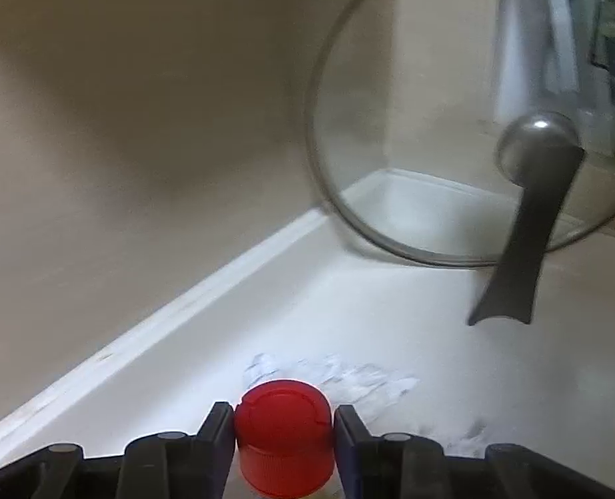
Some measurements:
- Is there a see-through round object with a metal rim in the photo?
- Yes, there is.
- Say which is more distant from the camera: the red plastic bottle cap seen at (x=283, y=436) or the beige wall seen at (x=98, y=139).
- the beige wall
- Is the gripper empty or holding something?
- The gripper has a red cap held between its fingers.
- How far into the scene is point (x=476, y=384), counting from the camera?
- 12.6 in
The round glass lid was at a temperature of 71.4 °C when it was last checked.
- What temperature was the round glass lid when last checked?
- 71.4 °C
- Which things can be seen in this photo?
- A red cap, black gripper fingers, a glass lid with a handle, a white surface and beige walls
